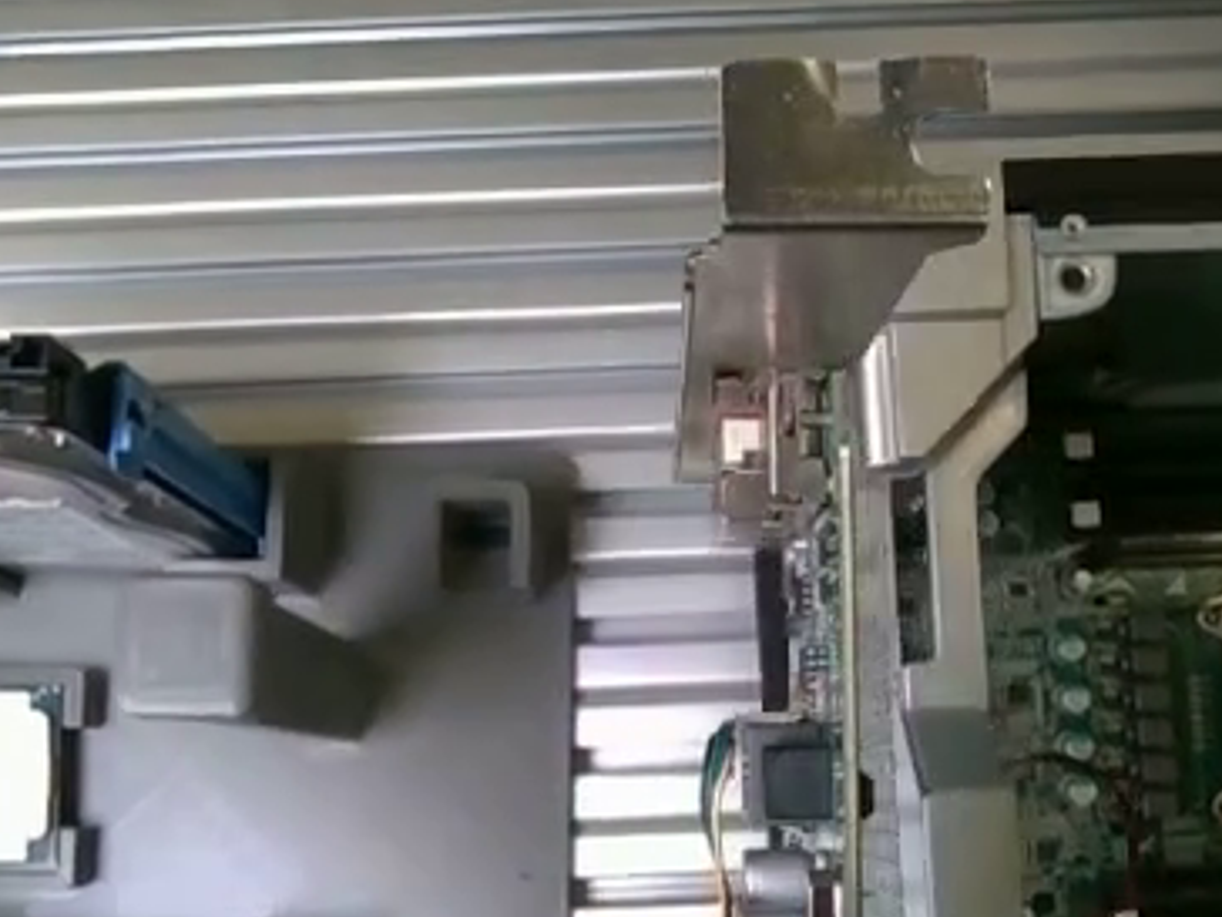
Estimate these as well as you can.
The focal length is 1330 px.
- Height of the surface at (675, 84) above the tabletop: 0.0 cm
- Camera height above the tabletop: 41.0 cm
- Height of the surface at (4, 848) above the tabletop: 2.1 cm
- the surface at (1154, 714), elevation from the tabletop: 2.5 cm
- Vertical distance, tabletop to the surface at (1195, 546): 2.2 cm
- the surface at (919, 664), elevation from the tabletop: 15.6 cm
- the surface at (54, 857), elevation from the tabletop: 2.0 cm
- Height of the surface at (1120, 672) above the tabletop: 2.1 cm
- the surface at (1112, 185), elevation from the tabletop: 17.2 cm
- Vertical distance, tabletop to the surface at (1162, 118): 0.0 cm
